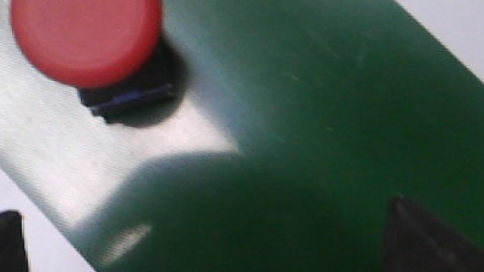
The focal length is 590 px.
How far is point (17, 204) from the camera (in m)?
0.282
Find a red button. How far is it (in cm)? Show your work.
Location: (86, 15)
Endpoints: (11, 12), (161, 12)
Size in the image = 161 - 11 = 150 px
Actual size ≈ 3.5 cm
Depth = focal length × actual size / size in the image = 590 × 3.5 / 150 = 13.8 cm
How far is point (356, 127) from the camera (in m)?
0.215
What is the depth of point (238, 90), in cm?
21.7
